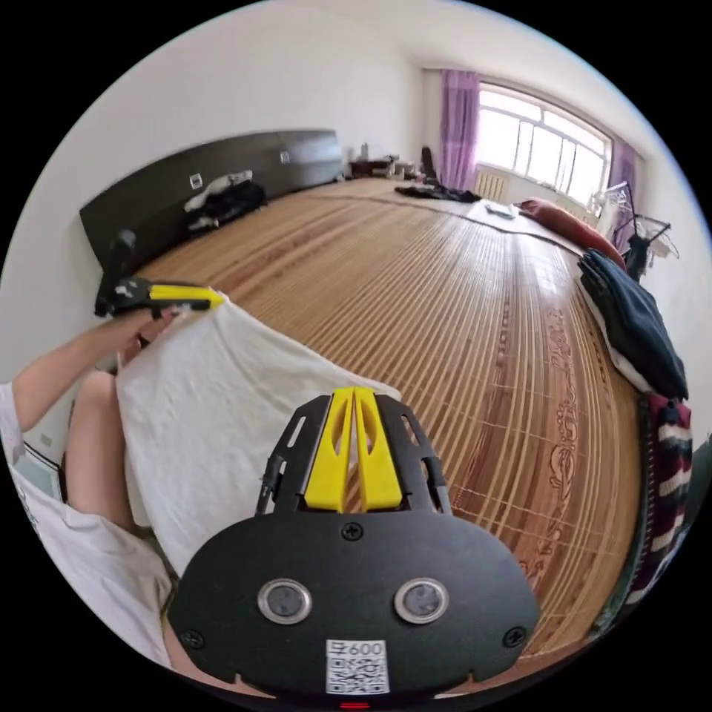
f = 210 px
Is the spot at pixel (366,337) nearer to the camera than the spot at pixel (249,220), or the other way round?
spot at pixel (366,337)

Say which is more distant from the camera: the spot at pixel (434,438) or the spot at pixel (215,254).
spot at pixel (215,254)

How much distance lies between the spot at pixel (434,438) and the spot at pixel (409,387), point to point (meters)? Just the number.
0.080

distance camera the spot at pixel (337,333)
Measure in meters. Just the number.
0.361

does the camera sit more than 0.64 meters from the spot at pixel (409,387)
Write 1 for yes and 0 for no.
0

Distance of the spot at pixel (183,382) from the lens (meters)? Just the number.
0.280

